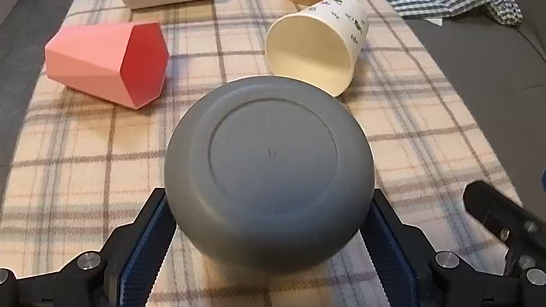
- Considering only the pink faceted cup at (105, 65) and the grey cup at (269, 166), is the pink faceted cup at (105, 65) in the foreground or the background?
- The background
- If a person looks straight into the lens, is the grey cup at (269, 166) on their right side relative to the pink faceted cup at (105, 65)?
- No
- If the camera image is displayed rotated a half-turn, which side, left or right, would the grey cup at (269, 166) be on relative to the pink faceted cup at (105, 65)?
- Left
- A shout from the camera bounces off each object. Which of the pink faceted cup at (105, 65) or the grey cup at (269, 166) sends its echo back slower?
- The pink faceted cup
- Suppose the gripper picks items starting from the bottom of the frame and working up. Which of the grey cup at (269, 166) or the white patterned paper cup at (318, 46) does it pick first?
- The grey cup
